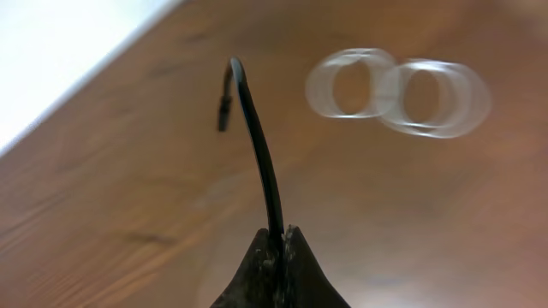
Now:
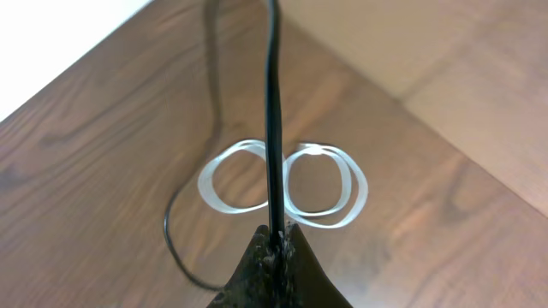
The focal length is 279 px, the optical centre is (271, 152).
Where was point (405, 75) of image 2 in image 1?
out of view
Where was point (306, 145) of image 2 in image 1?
[419, 61]
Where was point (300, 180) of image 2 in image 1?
[408, 93]
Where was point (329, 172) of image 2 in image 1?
[439, 89]
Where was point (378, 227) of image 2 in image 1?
[483, 147]
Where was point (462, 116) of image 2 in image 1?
out of view
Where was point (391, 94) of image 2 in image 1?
[529, 13]
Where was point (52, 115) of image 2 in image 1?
[190, 17]
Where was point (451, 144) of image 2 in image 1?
out of view
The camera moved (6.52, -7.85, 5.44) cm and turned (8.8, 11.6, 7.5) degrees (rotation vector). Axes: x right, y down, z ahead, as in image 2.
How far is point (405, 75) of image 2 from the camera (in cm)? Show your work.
Match in image 1: out of view, so can't triangulate
Depth by eye ~ 37.3 cm
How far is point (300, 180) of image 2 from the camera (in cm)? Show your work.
Match in image 1: (408, 93)
Lens distortion: small
Without the rotation = (408, 93) rotated by (-8.8, -11.6, -7.5) degrees = (336, 127)
Parallax in y = 127 - 180 = -53 px
Pixels from centre = 127 - 152 = -25 px
Depth = (focal length * move down - pixels from centre * move ahead) / parallax = (279 * (-7.85) - (-25) * 5.44) / (-53) = (-2190.15 - (-136)) / (-53) = -2054.15 / (-53) = 38.8 cm
